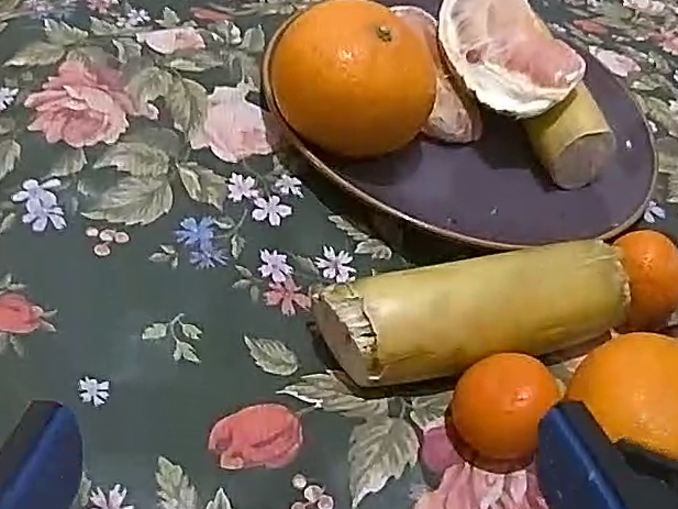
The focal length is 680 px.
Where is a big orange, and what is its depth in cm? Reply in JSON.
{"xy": [348, 75], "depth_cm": 24.6}
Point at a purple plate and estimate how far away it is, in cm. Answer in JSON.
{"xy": [488, 194], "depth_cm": 28.5}
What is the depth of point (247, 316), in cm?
22.4
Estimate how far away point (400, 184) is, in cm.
27.9
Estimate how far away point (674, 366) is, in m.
0.176
